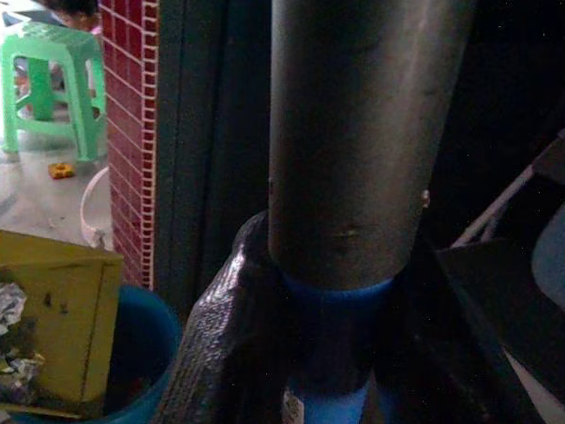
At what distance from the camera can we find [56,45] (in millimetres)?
1255

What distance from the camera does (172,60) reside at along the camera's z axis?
23.20 inches

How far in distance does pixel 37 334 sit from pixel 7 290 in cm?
8.4

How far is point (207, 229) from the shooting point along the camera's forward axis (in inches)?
33.02

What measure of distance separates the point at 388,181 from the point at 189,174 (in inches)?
28.34

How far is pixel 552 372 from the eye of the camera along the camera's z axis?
0.613 meters

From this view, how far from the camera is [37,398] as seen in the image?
57.6cm

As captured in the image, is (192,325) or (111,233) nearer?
(192,325)

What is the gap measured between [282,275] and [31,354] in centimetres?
68.8

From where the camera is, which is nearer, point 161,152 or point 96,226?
point 161,152

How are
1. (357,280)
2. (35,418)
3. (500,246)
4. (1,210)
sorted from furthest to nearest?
(1,210) → (500,246) → (35,418) → (357,280)

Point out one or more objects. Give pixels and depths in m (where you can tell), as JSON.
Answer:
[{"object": "dustpan", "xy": [52, 311], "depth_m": 0.639}, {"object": "bucket", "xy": [142, 357]}]

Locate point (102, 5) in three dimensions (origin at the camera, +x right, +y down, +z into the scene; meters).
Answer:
(-0.298, -0.342, 0.619)

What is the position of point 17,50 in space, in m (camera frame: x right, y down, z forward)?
(-0.871, -0.531, 1.238)

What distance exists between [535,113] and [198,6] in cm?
76.7

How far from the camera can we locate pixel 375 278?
6.1 centimetres

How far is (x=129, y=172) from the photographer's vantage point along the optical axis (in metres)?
0.741

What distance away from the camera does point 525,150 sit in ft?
2.938
